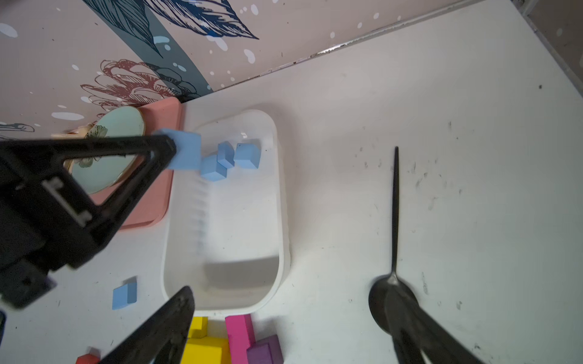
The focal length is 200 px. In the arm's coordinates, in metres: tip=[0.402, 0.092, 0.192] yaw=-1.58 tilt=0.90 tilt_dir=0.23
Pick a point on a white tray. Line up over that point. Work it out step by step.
White tray: pixel (227, 243)
Going straight down, the gripper lands at: (331, 282)
Gap right in the image ≈ -0.152 m
Gap up in the image ≈ 0.048 m
Image right, in the arm's axes = (cos(yaw), sin(yaw)) = (cos(-1.58), sin(-1.58)) = (-0.009, -1.000)
Image up, in the arm's axes = (-sin(yaw), cos(yaw)) = (1.000, -0.009)
Move = gap right × image right + gap up × image up = -0.152 × (-0.009, -1.000) + 0.048 × (1.000, -0.009) = (0.049, 0.152) m
Target = tip + move = (0.402, 0.092) + (0.049, 0.152) = (0.451, 0.244) m
Length of the move = √(0.049² + 0.152²) = 0.160 m
Lined up before moving (within 0.02 m)? 0.160 ≥ 0.02, so no
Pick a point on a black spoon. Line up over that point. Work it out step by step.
Black spoon: pixel (389, 279)
Going straight down, the gripper lands at: (331, 282)
Gap right in the image ≈ 0.066 m
Gap up in the image ≈ 0.004 m
Image right, in the arm's axes = (cos(yaw), sin(yaw)) = (cos(-1.58), sin(-1.58)) = (-0.009, -1.000)
Image up, in the arm's axes = (-sin(yaw), cos(yaw)) = (1.000, -0.009)
Move = gap right × image right + gap up × image up = 0.066 × (-0.009, -1.000) + 0.004 × (1.000, -0.009) = (0.003, -0.066) m
Target = tip + move = (0.402, 0.092) + (0.003, -0.066) = (0.405, 0.026) m
Length of the move = √(0.003² + (-0.066)²) = 0.066 m
Lined up before moving (within 0.02 m)? 0.066 ≥ 0.02, so no
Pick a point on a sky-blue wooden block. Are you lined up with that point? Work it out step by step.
Sky-blue wooden block: pixel (126, 292)
Going straight down, the gripper lands at: (331, 282)
Gap right in the image ≈ -0.320 m
Gap up in the image ≈ -0.019 m
Image right, in the arm's axes = (cos(yaw), sin(yaw)) = (cos(-1.58), sin(-1.58)) = (-0.009, -1.000)
Image up, in the arm's axes = (-sin(yaw), cos(yaw)) = (1.000, -0.009)
Move = gap right × image right + gap up × image up = -0.320 × (-0.009, -1.000) + (-0.019) × (1.000, -0.009) = (-0.016, 0.320) m
Target = tip + move = (0.402, 0.092) + (-0.016, 0.320) = (0.386, 0.412) m
Length of the move = √((-0.016)² + 0.320²) = 0.320 m
Lined up (within 0.02 m)? 0.320 ≥ 0.02, so no
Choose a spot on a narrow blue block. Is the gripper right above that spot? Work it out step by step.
Narrow blue block: pixel (247, 153)
Going straight down, the gripper lands at: (331, 282)
Gap right in the image ≈ -0.112 m
Gap up in the image ≈ 0.167 m
Image right, in the arm's axes = (cos(yaw), sin(yaw)) = (cos(-1.58), sin(-1.58)) = (-0.009, -1.000)
Image up, in the arm's axes = (-sin(yaw), cos(yaw)) = (1.000, -0.009)
Move = gap right × image right + gap up × image up = -0.112 × (-0.009, -1.000) + 0.167 × (1.000, -0.009) = (0.168, 0.110) m
Target = tip + move = (0.402, 0.092) + (0.168, 0.110) = (0.570, 0.202) m
Length of the move = √(0.168² + 0.110²) = 0.201 m
Lined up (within 0.02 m)? 0.201 ≥ 0.02, so no
